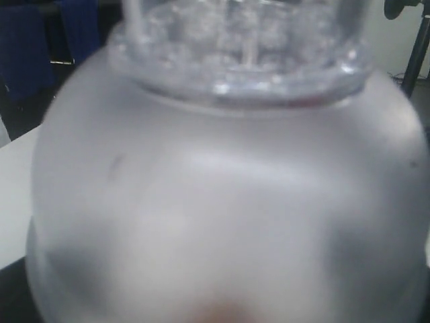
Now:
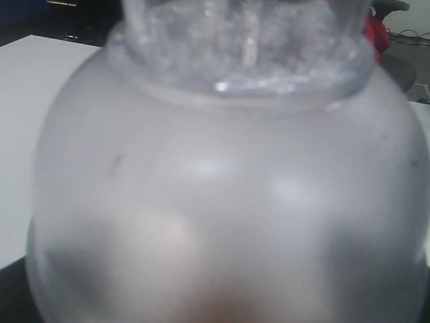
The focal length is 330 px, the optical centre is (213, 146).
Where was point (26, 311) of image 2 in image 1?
on the gripper
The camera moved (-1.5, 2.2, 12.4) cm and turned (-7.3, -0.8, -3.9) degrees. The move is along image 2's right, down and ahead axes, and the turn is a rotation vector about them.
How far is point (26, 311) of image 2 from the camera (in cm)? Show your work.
Match in image 1: it moves with the camera, so can't triangulate
Estimated depth ≈ 6.2 cm
